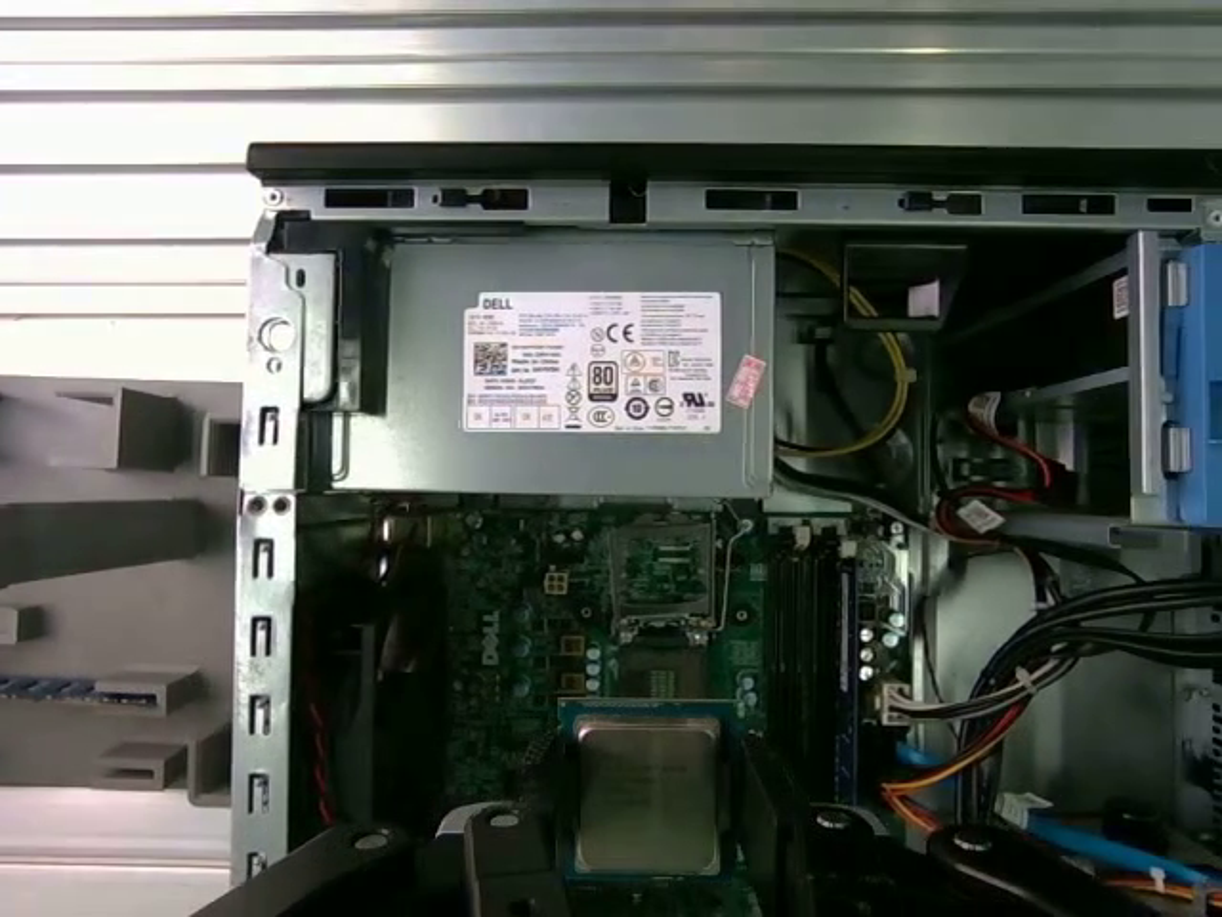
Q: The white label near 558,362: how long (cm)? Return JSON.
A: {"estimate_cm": 7.7}
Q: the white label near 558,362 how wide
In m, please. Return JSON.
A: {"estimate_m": 0.042}
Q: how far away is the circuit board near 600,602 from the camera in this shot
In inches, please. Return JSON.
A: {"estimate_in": 14.4}
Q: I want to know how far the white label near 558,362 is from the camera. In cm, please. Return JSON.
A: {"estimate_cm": 22.8}
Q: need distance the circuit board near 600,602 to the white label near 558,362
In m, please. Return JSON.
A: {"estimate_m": 0.169}
